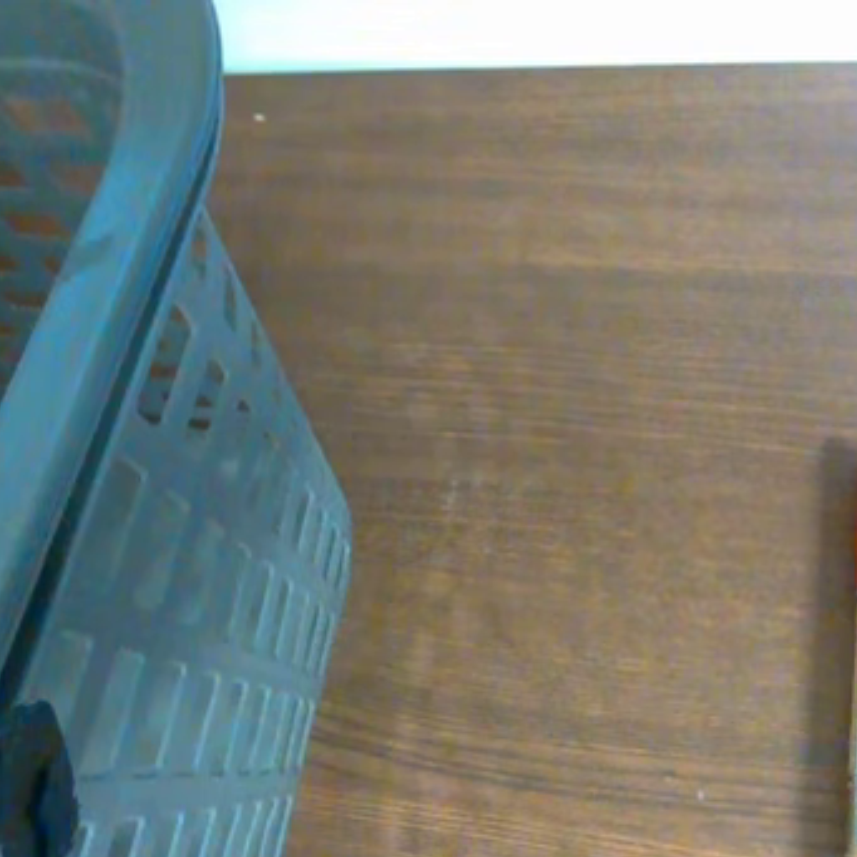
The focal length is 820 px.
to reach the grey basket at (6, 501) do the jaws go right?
Nope
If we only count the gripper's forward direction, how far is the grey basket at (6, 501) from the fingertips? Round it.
About 3 cm, forward only.
